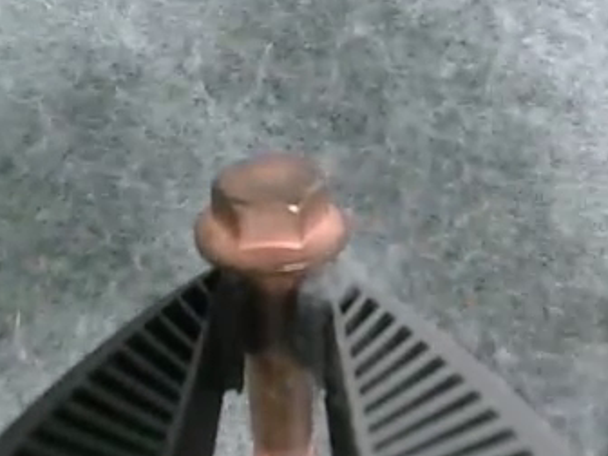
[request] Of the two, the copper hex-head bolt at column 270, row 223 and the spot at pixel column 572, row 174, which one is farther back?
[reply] The spot at pixel column 572, row 174
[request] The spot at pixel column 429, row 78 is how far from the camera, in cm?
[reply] 21.6cm
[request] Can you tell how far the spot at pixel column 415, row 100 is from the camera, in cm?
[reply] 21.4cm
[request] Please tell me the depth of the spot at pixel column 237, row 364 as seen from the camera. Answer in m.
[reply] 0.122m
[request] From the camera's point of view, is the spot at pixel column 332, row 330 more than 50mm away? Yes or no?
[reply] Yes
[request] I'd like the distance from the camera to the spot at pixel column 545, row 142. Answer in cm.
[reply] 21.5cm
